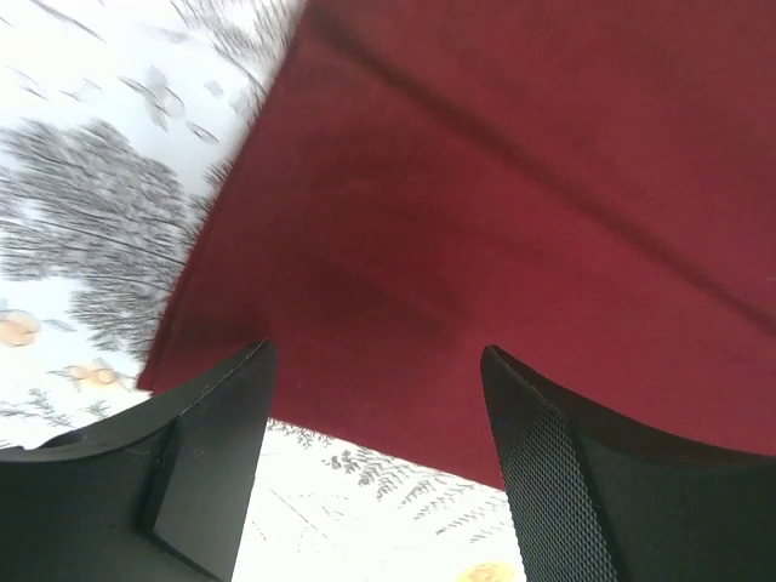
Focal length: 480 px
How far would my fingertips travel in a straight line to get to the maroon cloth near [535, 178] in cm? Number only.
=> 7.1
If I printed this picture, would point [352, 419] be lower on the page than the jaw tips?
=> yes
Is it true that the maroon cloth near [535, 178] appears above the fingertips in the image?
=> yes
